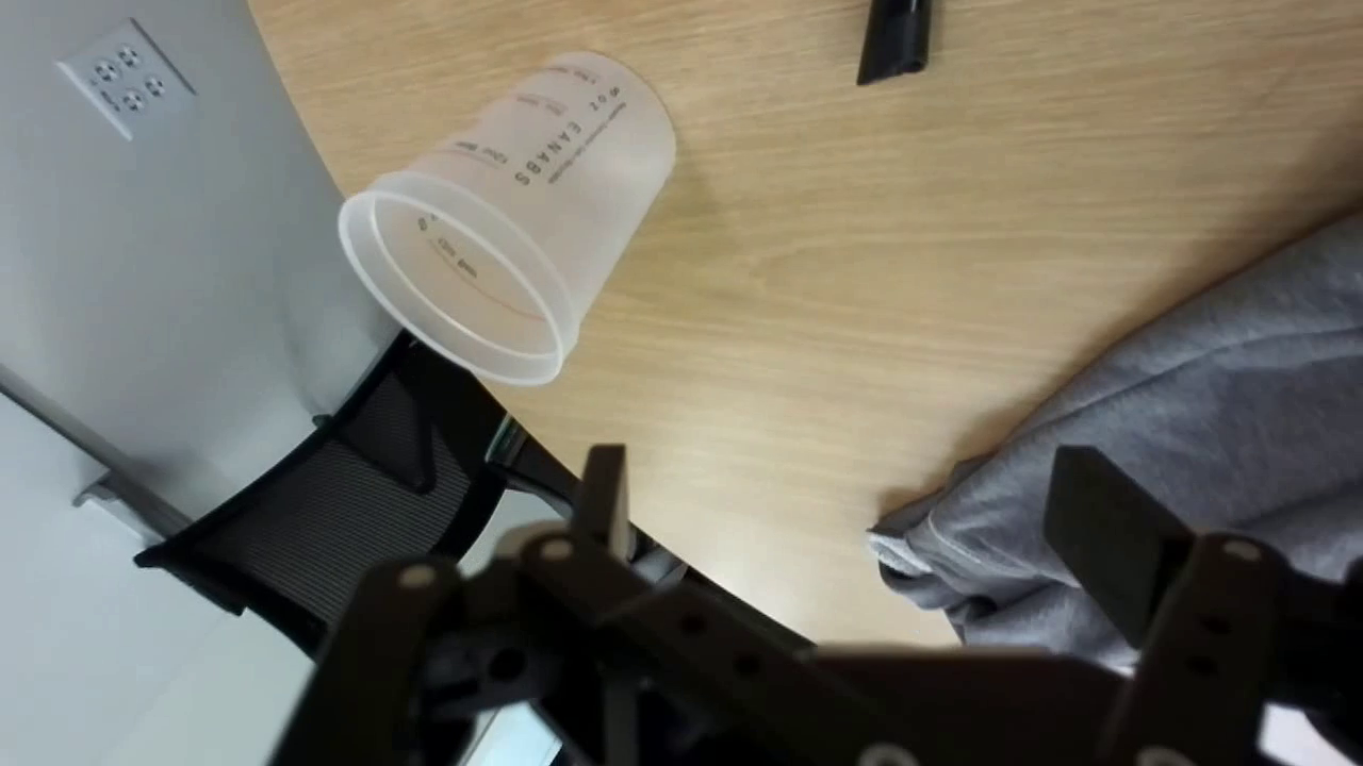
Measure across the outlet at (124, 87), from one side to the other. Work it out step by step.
Physical span ≈ 12.1 cm
Opposite edges: (97, 110), (163, 56)
Apparent span = √((163 − 97)² + (110 − 56)²) = 85 px
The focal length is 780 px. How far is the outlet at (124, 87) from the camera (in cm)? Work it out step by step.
Distance = focal length × physical span ÷ apparent span = 780 × 12.1 ÷ 85 = 111.0 cm
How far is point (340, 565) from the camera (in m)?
1.041
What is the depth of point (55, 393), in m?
1.078
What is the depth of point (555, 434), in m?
0.623
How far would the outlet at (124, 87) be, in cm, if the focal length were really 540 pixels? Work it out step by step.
Distance = focal length × physical span ÷ apparent span = 540 × 12.1 ÷ 85 = 76.9 cm
